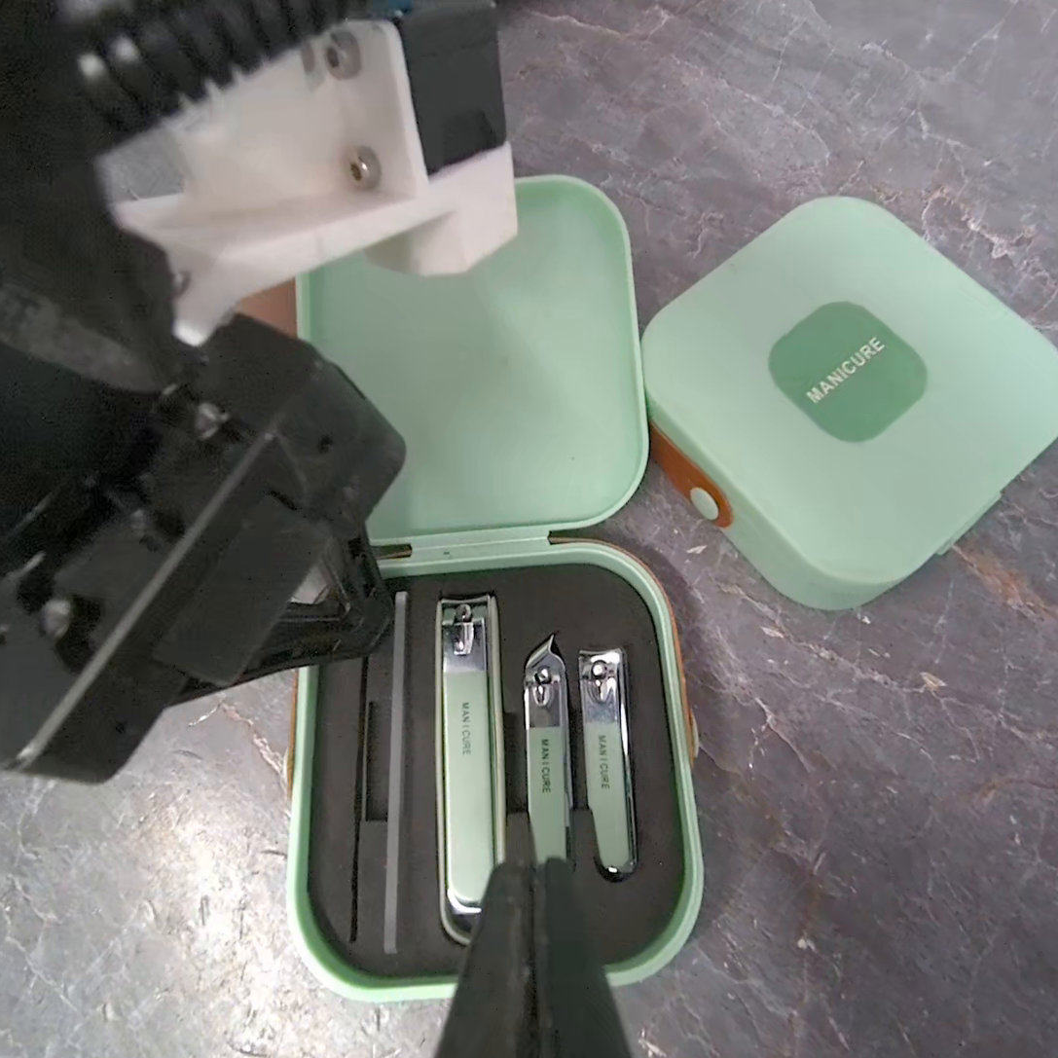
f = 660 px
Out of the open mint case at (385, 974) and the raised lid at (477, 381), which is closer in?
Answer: The open mint case.
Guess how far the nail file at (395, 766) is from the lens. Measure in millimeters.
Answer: 183 millimeters.
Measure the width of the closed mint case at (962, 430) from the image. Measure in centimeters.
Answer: 10.8 centimeters.
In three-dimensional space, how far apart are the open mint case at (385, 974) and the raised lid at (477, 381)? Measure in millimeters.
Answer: 159 millimeters.
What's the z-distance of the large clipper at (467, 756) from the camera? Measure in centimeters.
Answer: 18.3 centimeters.
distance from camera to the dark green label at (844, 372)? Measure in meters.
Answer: 0.204 meters.
